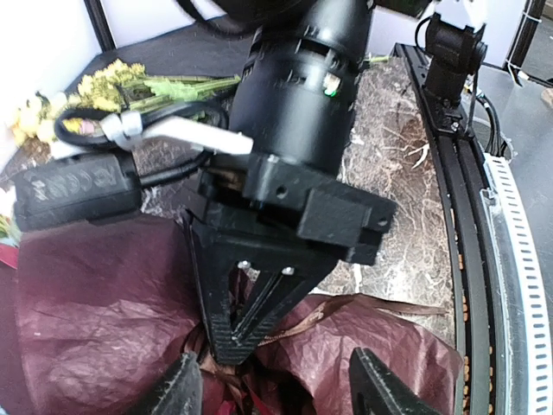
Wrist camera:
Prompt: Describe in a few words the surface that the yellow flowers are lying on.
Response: A mottled brown, stone-look tabletop.

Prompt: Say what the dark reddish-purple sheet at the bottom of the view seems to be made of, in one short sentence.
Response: It seems to be made of thin, crinkly paper or plastic wrapping.

Prompt: What's the distance to the spot located at (104, 303) from the camera position? Answer in inches. Roughly is fine. Write numbers in words.
Response: five inches

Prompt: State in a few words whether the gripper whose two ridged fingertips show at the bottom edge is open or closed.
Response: It is open.

Prompt: If you stretched a string from the surface at (130, 273) straight to the surface at (116, 154), how long would it be? Answer in inches. Roughly is fine. Write numbers in words.
Response: three inches

